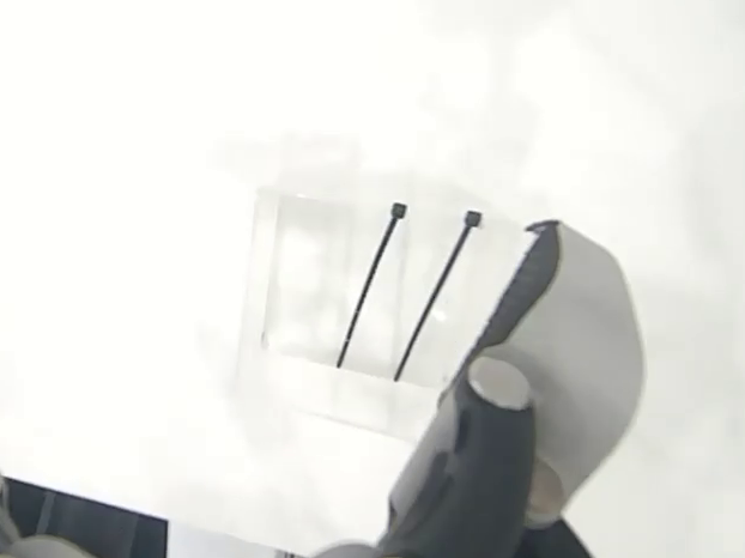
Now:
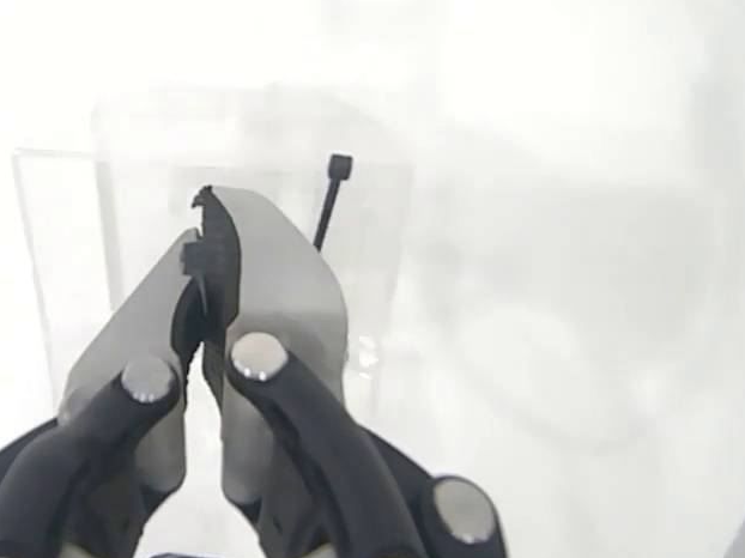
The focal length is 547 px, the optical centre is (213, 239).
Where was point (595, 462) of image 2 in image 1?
[658, 485]
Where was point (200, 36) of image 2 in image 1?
[372, 125]
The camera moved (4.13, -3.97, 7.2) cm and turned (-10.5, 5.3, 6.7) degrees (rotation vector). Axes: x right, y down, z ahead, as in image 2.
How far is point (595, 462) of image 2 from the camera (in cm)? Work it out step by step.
Match in image 1: (658, 485)
Lens distortion: small
Without the rotation = (658, 485) rotated by (10.5, -5.3, -6.7) degrees = (577, 317)
Disparity in y = 317 - 462 = -145 px
Pixels from centre = 317 - 239 = 78 px
Depth = (focal length * move down - pixels from centre * move ahead) / disparity = (547 * (-3.97) - 78 * 7.2) / (-145) = (-2171.59 - 561.6) / (-145) = -2733.19 / (-145) = 18.8 cm
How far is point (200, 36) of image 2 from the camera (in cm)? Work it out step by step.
Match in image 1: (372, 125)
Lens distortion: small
Without the rotation = (372, 125) rotated by (10.5, -5.3, -6.7) degrees = (305, 3)
Disparity in x = 305 - 200 = 105 px
Pixels from centre = 305 - 213 = 92 px
Depth = (focal length * move right - pixels from centre * move ahead) / disparity = (547 * 4.13 - 92 * 7.2) / 105 = (2259.11 - 662.4) / 105 = 1596.71 / 105 = 15.2 cm
